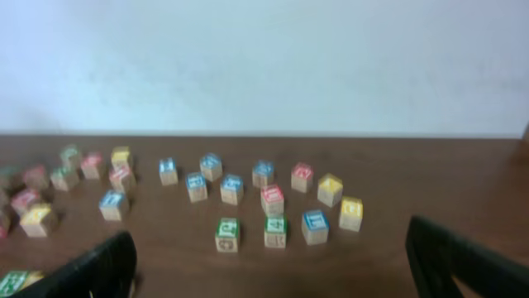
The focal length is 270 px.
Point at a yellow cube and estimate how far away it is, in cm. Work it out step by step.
Pixel: (351, 211)
Edges: (349, 229), (354, 198)
Span in pixels = √((354 − 349)² + (229 − 198)²) = 31 px
Physical span ≈ 4.8 cm
Distance = focal length × physical span / span in pixels = 270 × 4.8 / 31 = 41.8 cm
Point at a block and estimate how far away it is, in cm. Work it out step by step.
Pixel: (315, 223)
Edges: (315, 210), (315, 244)
Span in pixels = 244 − 210 = 34 px
Physical span ≈ 4.8 cm
Distance = focal length × physical span / span in pixels = 270 × 4.8 / 34 = 38.1 cm
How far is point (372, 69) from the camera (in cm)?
56.2
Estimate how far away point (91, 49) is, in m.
0.562
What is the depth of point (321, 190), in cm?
45.4
